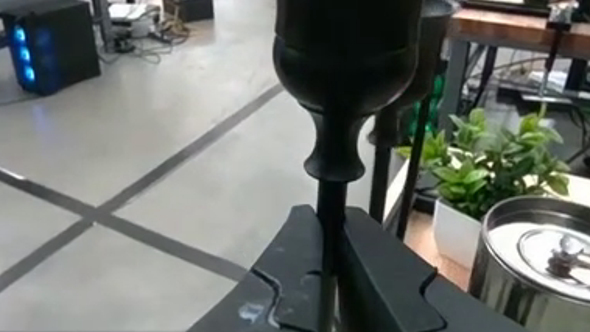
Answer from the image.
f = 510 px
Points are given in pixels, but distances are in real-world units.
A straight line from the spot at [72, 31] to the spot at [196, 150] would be 1.23 m long.
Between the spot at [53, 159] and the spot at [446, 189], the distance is 2.19 m.
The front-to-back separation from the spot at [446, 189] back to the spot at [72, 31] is 2.43 m.
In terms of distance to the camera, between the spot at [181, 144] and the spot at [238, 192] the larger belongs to the spot at [181, 144].
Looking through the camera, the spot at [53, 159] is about 2.30 m away.
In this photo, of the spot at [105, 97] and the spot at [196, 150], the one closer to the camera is the spot at [196, 150].
